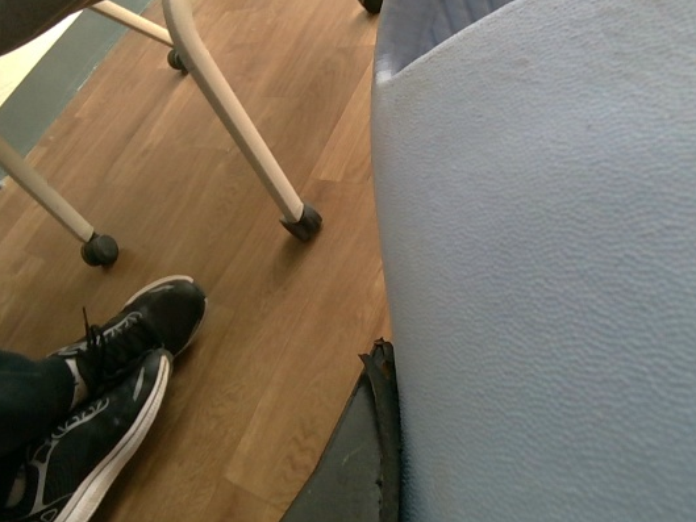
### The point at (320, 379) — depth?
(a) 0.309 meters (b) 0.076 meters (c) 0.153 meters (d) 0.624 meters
d

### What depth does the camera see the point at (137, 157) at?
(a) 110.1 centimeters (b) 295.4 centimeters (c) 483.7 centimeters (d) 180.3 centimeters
a

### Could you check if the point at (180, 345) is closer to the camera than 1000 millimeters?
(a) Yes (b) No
a

